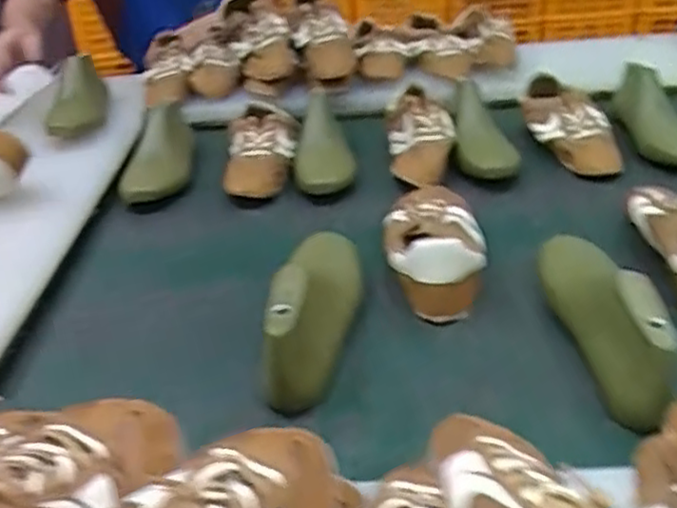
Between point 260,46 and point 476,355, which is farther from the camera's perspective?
point 260,46

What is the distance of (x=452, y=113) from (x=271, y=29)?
342 mm

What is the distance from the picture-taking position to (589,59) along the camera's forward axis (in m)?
1.358

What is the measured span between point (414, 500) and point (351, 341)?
31.5 centimetres

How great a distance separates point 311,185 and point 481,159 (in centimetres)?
24.1

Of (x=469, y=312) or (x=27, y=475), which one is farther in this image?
(x=469, y=312)

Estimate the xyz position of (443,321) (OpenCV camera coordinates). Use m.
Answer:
(0.108, 0.069, 0.733)

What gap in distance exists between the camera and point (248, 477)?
15.19 inches

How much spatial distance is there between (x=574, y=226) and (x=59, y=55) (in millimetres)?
941

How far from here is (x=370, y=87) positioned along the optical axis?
3.845ft

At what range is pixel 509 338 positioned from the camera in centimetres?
68.7

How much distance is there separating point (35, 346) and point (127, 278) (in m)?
0.118

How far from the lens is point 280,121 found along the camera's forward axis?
1.045 meters

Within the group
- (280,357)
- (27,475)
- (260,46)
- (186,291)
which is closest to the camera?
(27,475)

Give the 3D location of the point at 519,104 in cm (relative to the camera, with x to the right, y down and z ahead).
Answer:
(29.4, -24.3, 115.2)

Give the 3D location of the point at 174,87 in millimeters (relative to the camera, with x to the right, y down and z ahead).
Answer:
(-295, -299, 1277)

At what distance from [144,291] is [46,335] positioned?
11.1cm

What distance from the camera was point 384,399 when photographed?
64.8 cm

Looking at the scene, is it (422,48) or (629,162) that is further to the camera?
(422,48)

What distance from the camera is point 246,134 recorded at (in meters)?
1.034

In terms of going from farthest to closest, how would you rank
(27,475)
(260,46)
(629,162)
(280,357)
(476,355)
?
(260,46) → (629,162) → (476,355) → (280,357) → (27,475)

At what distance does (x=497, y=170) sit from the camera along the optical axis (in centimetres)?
99.0

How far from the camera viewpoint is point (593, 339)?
638 millimetres
